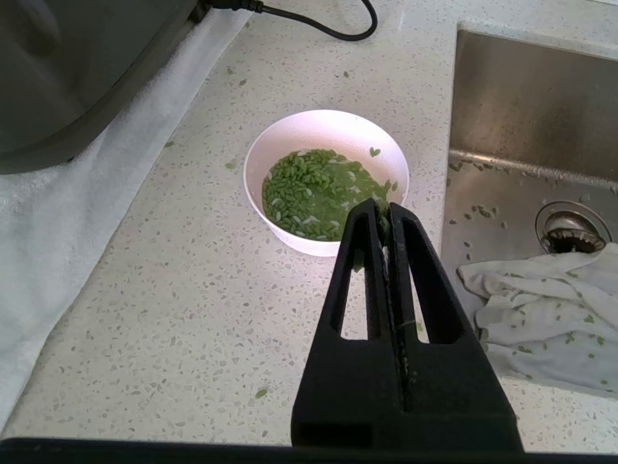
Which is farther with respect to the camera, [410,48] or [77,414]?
[410,48]

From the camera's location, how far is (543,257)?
0.55m

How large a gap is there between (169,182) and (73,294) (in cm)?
11.9

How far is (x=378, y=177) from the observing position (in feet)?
1.16

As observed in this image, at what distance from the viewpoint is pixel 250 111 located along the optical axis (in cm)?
42.2

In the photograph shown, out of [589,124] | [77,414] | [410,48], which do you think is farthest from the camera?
[589,124]

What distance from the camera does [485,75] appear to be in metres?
0.55

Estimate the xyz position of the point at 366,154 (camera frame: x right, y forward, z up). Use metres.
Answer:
(0.051, 0.357, 0.067)

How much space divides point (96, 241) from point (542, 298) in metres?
0.51

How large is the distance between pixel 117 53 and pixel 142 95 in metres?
0.08

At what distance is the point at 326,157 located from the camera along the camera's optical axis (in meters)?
0.36

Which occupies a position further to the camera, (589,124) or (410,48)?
(589,124)

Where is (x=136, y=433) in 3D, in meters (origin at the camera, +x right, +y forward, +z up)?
(-0.113, 0.282, -0.133)

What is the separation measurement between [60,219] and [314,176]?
0.689ft

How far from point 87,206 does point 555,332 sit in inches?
20.75

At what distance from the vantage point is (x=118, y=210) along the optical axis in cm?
36.3

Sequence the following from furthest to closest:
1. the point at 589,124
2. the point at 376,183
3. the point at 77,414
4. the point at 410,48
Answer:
1. the point at 589,124
2. the point at 410,48
3. the point at 376,183
4. the point at 77,414

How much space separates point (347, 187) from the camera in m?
0.35

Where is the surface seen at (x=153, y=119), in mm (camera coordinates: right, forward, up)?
(-148, 410, 108)

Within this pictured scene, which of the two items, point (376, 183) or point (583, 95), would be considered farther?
point (583, 95)

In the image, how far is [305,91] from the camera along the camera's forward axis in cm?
43.6

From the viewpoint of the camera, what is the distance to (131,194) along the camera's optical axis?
0.37 metres

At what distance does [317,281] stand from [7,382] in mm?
226
